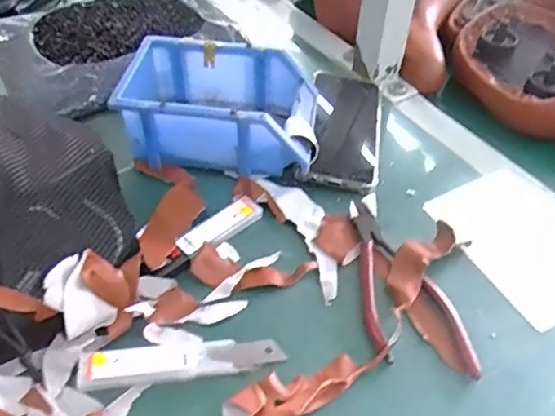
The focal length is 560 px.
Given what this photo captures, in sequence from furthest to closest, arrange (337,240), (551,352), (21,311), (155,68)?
1. (155,68)
2. (337,240)
3. (551,352)
4. (21,311)

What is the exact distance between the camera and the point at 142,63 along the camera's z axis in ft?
1.88

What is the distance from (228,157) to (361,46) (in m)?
0.22

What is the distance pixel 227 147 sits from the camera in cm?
52.4

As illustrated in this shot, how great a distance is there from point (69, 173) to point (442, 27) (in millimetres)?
517

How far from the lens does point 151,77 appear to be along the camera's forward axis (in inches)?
23.30

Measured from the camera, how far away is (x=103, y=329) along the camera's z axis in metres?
0.41

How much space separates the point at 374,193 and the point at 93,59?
35.4cm

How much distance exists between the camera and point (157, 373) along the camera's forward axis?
39.1 cm

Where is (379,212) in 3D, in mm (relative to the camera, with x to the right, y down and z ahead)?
(92, 4, 507)

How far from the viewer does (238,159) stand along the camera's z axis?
53.3cm

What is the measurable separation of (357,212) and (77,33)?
1.344ft

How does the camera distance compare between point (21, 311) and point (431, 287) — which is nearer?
point (21, 311)

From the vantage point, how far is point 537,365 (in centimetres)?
41.4

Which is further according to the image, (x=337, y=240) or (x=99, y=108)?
(x=99, y=108)

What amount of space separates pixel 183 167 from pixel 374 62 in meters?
0.25

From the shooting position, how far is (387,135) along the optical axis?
23.05 inches

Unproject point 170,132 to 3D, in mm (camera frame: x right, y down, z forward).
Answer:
(-99, -70, 521)

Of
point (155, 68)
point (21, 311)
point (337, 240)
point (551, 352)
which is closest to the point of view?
point (21, 311)

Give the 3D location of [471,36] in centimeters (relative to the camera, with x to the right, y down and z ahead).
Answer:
(23.1, -20.5, 67.1)

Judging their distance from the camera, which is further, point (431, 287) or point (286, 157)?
point (286, 157)

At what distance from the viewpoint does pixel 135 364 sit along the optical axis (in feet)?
1.29

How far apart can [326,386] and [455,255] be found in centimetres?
17.0
